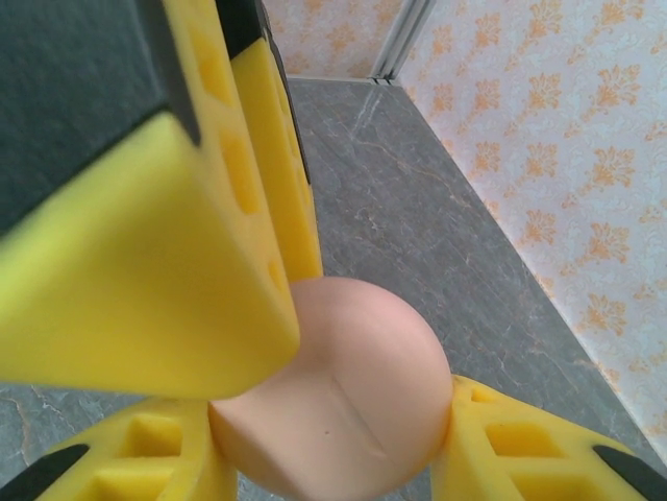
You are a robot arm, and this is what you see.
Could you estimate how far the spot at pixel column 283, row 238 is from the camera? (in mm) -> The camera is 94 millimetres from the spot at pixel column 283, row 238.
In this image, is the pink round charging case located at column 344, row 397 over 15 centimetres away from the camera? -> no
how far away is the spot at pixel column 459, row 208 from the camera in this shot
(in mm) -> About 609 millimetres.
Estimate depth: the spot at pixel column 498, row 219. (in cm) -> Estimated at 64.6 centimetres.
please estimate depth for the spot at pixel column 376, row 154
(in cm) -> It's roughly 61.5 centimetres from the lens.
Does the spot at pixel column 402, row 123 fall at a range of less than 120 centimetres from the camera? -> yes
